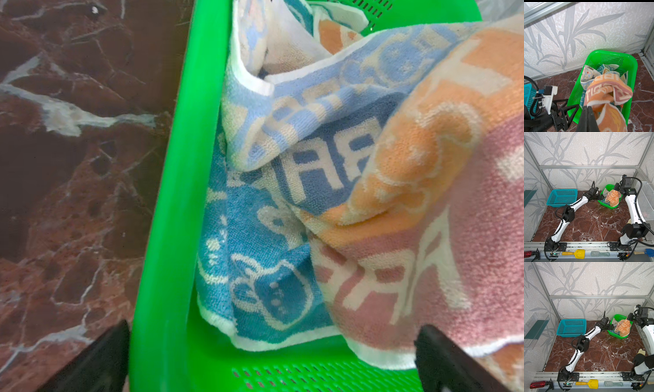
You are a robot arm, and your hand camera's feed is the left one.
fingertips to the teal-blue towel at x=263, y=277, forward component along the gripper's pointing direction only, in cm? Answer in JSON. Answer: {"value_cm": 6.2}
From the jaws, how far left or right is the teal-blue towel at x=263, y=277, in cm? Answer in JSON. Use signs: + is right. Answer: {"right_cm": -0.3}
